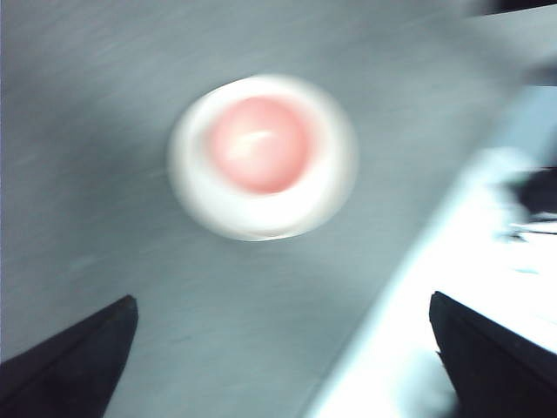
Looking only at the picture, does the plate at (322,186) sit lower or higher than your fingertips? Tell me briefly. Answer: In the picture, the plate at (322,186) appears higher than the fingertips.
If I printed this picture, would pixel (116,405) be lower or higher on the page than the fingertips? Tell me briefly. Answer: In the picture, pixel (116,405) appears lower than the fingertips.
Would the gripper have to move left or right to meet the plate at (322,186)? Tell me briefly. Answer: Right, no doubt.
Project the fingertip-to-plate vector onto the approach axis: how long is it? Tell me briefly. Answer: The plate is 35.0 centimetres ahead.
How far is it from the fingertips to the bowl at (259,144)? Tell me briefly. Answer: Roughly 37.7 centimetres.
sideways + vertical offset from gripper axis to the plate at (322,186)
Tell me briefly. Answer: It's 4.4 centimetres right and 7.0 centimetres down.
